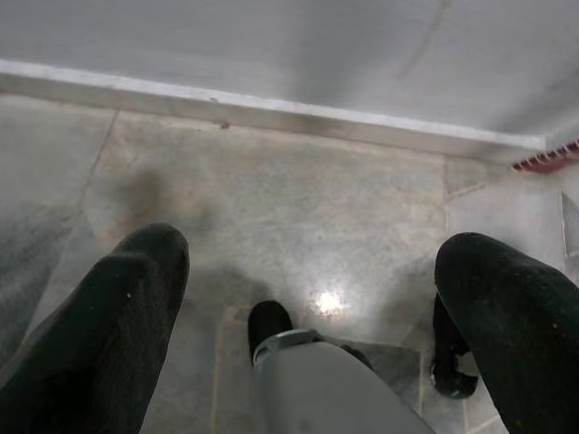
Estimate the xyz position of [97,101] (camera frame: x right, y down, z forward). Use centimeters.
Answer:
(-30.6, -18.4, 63.7)

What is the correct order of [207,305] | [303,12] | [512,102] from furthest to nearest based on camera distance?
[207,305] > [512,102] > [303,12]

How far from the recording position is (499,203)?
2.271ft

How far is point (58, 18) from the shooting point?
0.443 meters

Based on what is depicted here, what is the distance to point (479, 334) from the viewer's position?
0.086m

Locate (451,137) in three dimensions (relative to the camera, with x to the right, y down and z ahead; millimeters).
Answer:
(247, -121, 614)

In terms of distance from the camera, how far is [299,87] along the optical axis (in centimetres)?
53.2

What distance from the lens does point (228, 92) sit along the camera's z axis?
22.61 inches

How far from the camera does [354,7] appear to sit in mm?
364

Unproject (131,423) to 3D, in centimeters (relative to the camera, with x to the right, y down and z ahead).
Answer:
(-2.7, 3.6, 7.0)

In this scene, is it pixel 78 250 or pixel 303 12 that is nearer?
pixel 303 12

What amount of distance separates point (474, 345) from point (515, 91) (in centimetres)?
48.0

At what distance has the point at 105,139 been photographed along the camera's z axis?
657mm

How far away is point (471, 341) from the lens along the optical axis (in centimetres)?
9.0

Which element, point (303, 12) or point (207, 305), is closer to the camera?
point (303, 12)

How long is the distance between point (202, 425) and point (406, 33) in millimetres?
594

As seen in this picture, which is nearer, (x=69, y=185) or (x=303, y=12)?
(x=303, y=12)

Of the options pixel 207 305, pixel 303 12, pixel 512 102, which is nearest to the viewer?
pixel 303 12

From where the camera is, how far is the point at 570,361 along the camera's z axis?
2.41 inches

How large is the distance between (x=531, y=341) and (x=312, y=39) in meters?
0.408

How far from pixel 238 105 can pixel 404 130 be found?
252 millimetres

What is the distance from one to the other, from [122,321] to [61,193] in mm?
674
